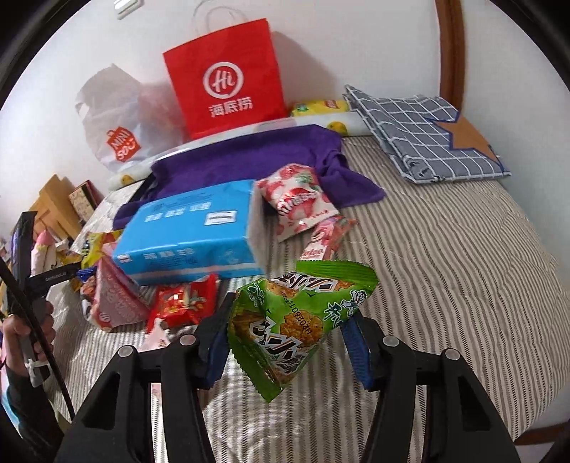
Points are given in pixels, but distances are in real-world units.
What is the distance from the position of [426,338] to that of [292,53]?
576 millimetres

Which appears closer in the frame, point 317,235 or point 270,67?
point 317,235

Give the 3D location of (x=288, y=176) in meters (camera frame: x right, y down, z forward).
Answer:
(-0.001, -0.068, 0.219)

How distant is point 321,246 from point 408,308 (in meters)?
0.09

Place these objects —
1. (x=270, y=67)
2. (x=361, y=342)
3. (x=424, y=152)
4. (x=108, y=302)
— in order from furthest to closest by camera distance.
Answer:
(x=270, y=67) → (x=424, y=152) → (x=108, y=302) → (x=361, y=342)

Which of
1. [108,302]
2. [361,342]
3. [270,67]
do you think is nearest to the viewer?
[361,342]

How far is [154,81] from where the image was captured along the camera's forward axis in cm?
37.4

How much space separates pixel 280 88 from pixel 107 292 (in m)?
0.43

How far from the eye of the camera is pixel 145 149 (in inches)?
15.55

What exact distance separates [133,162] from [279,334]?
0.55m

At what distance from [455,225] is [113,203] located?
635 mm

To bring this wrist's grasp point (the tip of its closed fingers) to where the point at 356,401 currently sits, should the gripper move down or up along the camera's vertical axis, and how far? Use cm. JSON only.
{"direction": "down", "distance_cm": 7.1}

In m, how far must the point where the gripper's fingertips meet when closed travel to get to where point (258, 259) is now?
0.06

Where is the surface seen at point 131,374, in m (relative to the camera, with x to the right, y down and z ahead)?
(-0.053, 0.044, 0.049)

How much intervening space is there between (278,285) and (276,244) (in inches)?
4.78

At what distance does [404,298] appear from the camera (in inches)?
6.26

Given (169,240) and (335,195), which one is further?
(335,195)

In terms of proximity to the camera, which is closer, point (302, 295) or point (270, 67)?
point (302, 295)

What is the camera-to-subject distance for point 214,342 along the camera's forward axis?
73 mm

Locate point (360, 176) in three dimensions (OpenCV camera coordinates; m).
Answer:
(0.083, -0.077, 0.240)

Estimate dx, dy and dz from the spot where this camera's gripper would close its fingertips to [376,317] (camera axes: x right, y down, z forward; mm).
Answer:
(66, 22, 24)

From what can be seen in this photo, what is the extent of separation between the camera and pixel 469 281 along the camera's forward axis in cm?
15.3

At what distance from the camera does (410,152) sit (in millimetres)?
259

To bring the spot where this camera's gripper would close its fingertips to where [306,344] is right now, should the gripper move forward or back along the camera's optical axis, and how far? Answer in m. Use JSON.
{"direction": "back", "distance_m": 0.041}

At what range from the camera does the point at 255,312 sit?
0.10 metres

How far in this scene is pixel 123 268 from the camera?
182 mm

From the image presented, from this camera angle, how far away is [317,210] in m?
0.22
